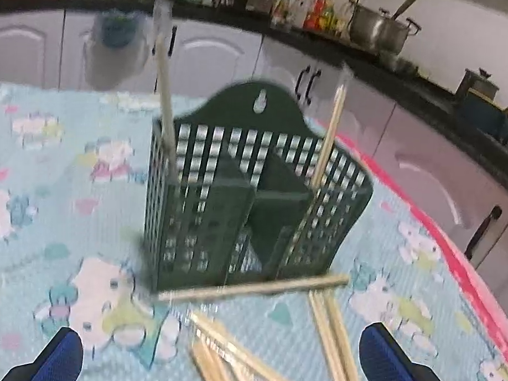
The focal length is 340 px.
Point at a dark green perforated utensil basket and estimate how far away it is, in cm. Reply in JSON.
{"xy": [236, 215], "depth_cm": 24.3}
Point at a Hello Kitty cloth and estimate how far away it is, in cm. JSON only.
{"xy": [11, 235], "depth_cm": 27.8}
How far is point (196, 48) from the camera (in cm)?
122.9
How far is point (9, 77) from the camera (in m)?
1.075
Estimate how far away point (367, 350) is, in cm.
10.2
